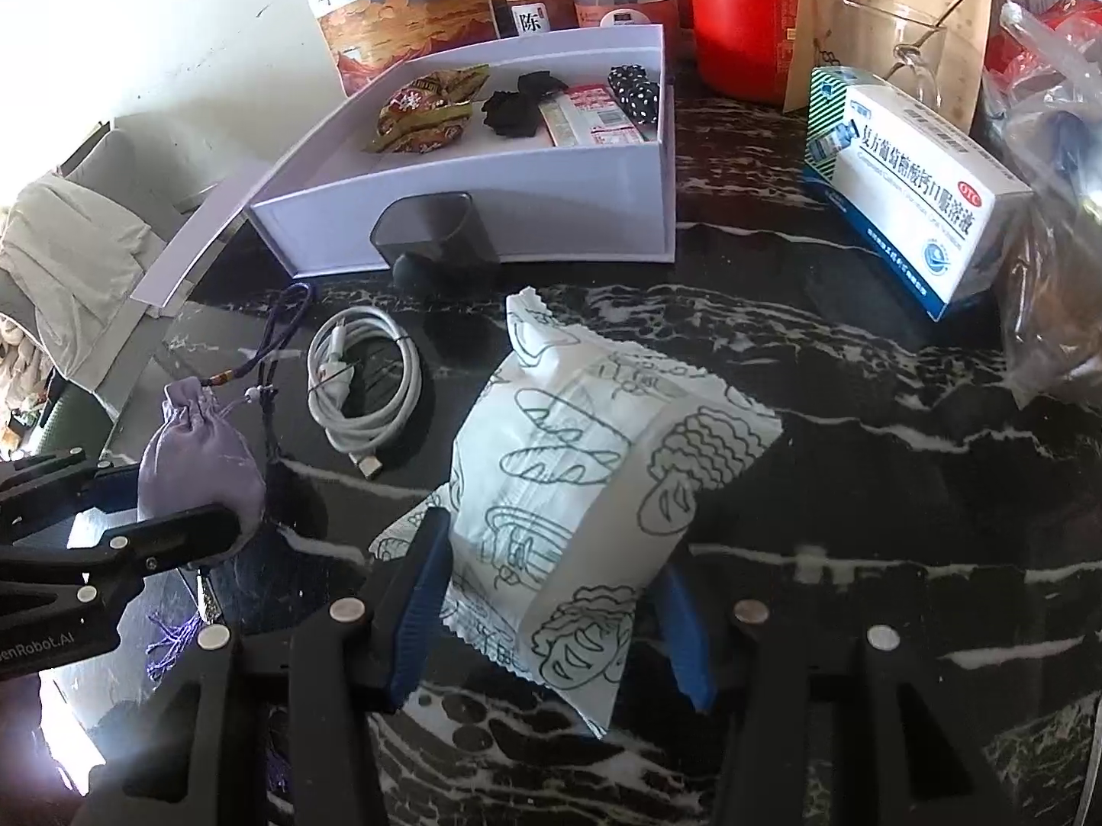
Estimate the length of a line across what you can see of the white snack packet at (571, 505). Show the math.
Real size: about 5.6 cm
Endpoints: (456, 438), (665, 560)
Apparent size = sqrt((665 - 456)^2 + (560 - 438)^2) = 242 px
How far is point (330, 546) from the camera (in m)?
0.16
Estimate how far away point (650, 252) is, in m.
0.20
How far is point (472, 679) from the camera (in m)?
0.12
